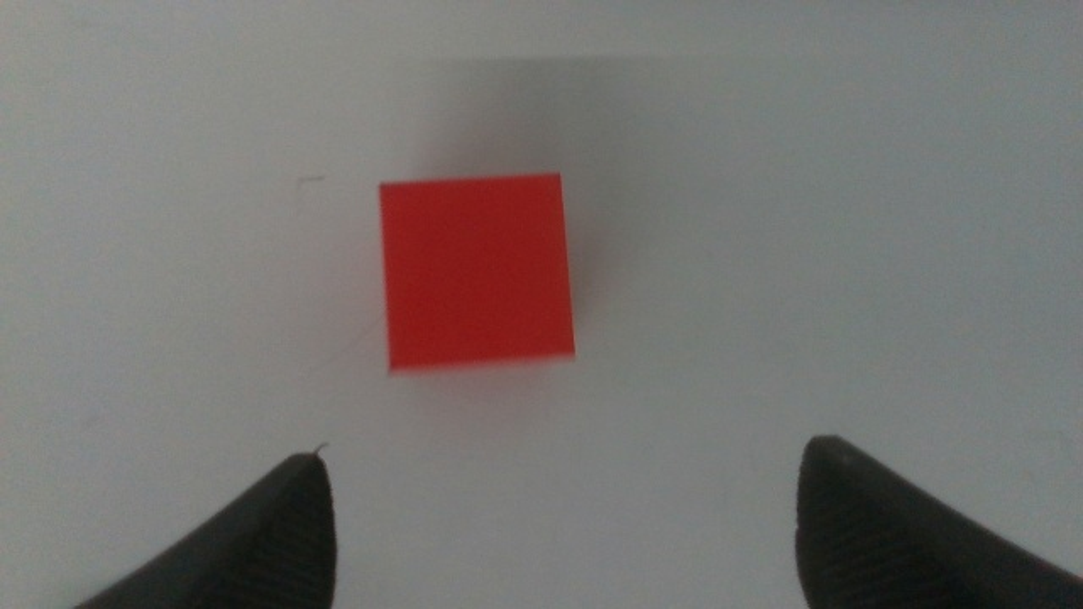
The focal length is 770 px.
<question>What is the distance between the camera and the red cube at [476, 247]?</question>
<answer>0.204 meters or so.</answer>
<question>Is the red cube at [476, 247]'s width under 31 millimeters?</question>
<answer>no</answer>
